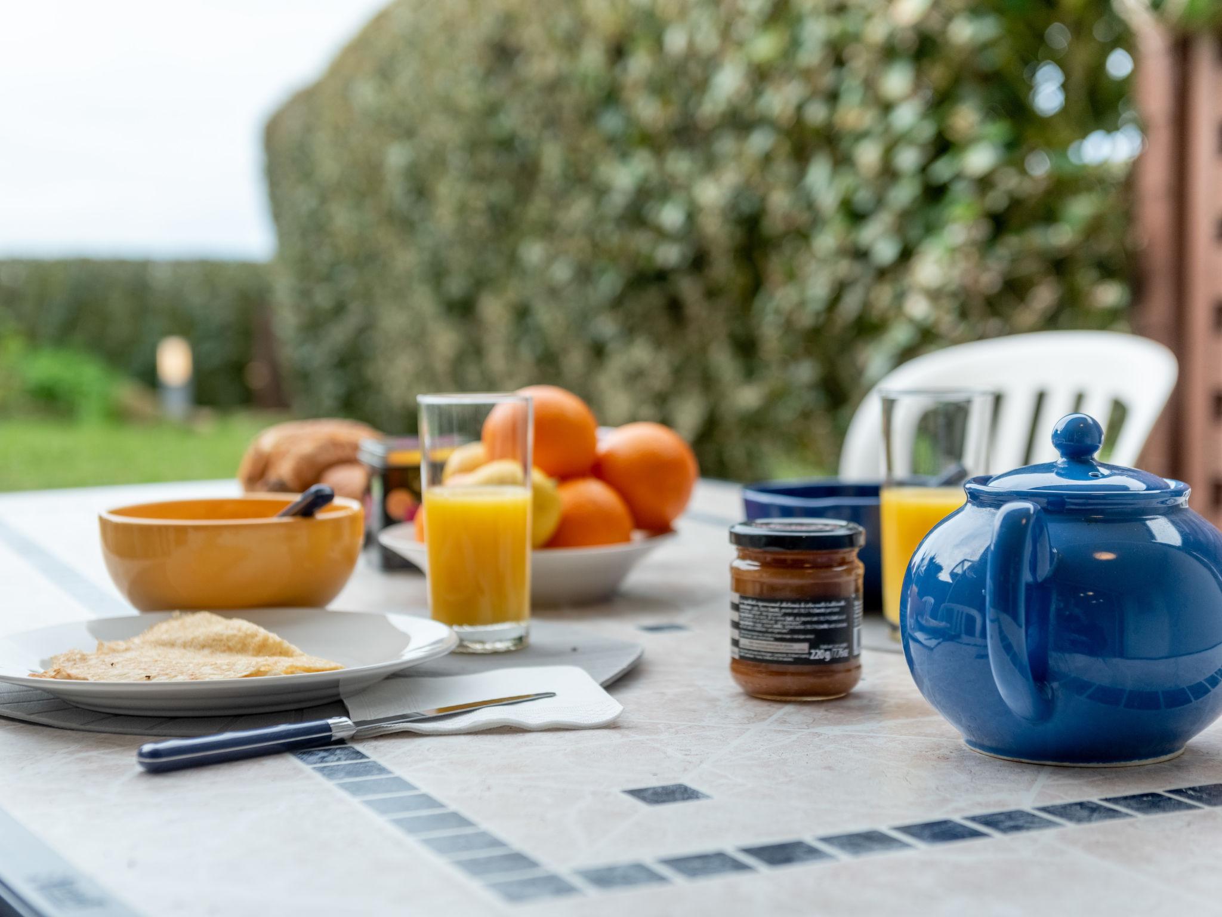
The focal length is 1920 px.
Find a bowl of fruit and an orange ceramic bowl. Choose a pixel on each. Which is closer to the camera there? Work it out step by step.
Bowl of fruit: at (577, 495), depth: about 132.4 cm
Orange ceramic bowl: at (230, 553), depth: about 114.5 cm
Comparison: 114.5 < 132.4
Answer: orange ceramic bowl
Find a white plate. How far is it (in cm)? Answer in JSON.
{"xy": [554, 566], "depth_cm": 128.5}
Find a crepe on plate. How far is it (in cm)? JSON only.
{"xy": [188, 653], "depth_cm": 101.2}
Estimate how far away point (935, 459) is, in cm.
118.6
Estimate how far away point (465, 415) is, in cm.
114.4
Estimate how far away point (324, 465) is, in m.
1.48
